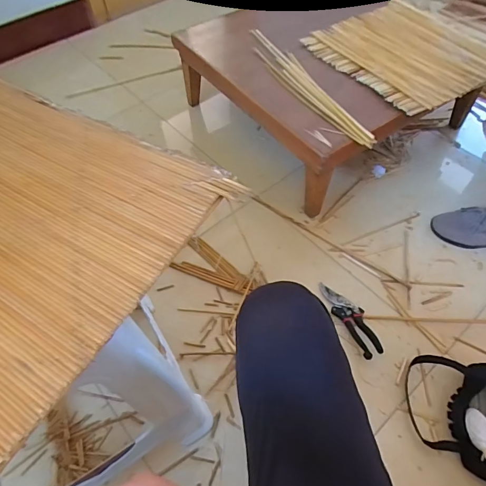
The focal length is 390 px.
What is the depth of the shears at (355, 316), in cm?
85.4
